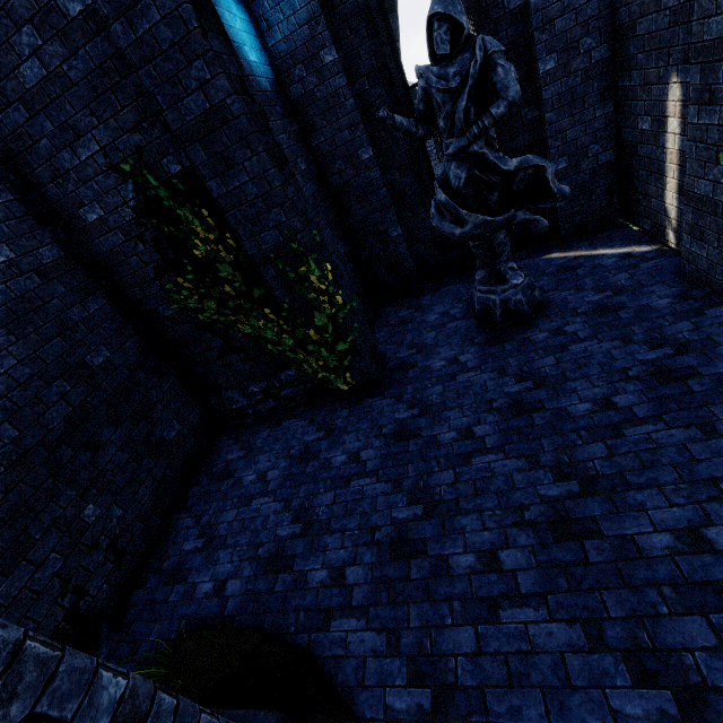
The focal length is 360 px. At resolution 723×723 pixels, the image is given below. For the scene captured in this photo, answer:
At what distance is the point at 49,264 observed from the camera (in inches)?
188

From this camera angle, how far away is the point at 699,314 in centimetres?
434

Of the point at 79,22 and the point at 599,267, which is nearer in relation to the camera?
the point at 79,22

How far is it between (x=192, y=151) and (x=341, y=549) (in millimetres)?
4667

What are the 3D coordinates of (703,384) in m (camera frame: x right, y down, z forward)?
(3.43, 0.23, 3.63)

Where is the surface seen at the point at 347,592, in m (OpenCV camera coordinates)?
(-0.14, 2.22, 3.47)

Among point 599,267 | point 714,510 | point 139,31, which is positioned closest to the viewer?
point 714,510

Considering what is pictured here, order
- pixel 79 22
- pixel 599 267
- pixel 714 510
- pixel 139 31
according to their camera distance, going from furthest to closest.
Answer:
pixel 599 267
pixel 79 22
pixel 139 31
pixel 714 510

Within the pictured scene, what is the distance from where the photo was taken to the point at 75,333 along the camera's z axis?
4.84 m

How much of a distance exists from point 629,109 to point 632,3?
1.27 metres

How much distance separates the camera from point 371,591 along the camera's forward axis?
11.1 ft

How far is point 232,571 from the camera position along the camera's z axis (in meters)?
4.21

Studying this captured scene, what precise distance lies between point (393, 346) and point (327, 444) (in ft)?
7.58

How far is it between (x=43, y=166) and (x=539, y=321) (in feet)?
23.1

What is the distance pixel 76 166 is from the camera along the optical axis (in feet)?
14.9

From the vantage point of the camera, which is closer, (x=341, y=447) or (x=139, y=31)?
(x=139, y=31)

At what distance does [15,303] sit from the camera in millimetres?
4301

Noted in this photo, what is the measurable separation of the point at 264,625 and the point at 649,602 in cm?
326

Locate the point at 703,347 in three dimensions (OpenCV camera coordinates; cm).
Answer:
(375, -15, 397)

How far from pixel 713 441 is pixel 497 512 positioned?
196cm

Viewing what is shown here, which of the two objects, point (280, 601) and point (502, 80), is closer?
point (280, 601)

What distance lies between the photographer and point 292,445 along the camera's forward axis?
5594mm

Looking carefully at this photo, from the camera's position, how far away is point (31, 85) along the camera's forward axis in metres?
4.07
